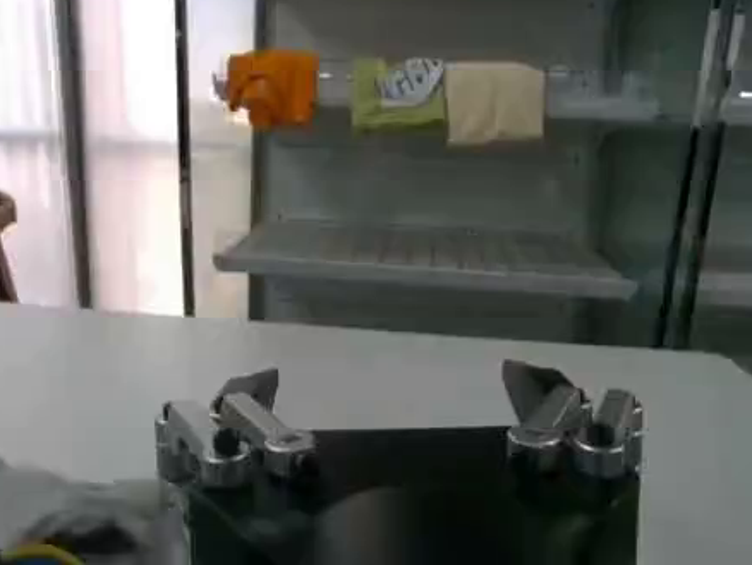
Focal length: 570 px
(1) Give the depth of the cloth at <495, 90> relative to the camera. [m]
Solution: 1.122 m.
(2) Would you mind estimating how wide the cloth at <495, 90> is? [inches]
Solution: 7.4 in.
